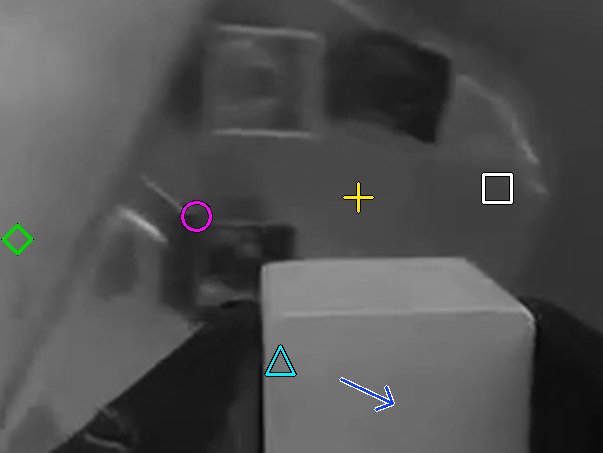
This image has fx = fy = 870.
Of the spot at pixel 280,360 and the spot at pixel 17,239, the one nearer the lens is the spot at pixel 280,360.
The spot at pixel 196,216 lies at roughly 279 mm from the camera.
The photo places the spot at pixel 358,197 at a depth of 301 mm.
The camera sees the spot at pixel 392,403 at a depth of 96 mm.
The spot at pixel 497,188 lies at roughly 323 mm from the camera.
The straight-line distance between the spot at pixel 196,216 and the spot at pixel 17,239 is 55 mm.
